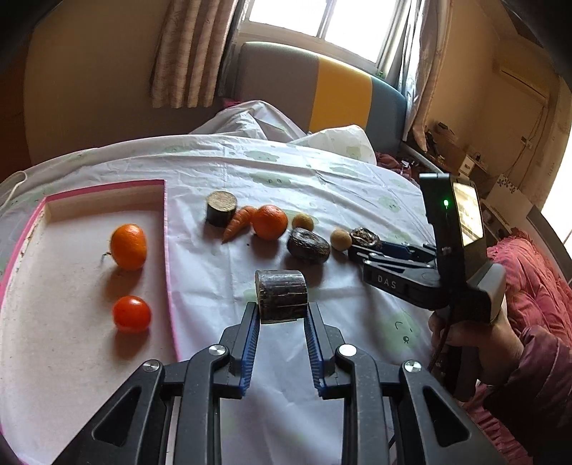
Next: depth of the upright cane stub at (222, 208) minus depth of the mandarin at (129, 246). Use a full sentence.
The difference in camera distance, the upright cane stub at (222, 208) minus the mandarin at (129, 246), is 79 mm.
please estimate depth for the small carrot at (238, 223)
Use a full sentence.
The depth of the small carrot at (238, 223) is 231 mm.
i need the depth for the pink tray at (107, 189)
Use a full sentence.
Seen from the camera, the pink tray at (107, 189) lies at a depth of 197 mm.
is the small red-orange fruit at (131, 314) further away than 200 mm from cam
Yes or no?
No
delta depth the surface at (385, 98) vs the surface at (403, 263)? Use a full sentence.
The surface at (385, 98) is farther from the camera than the surface at (403, 263) by 832 mm.
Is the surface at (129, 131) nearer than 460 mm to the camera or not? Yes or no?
No
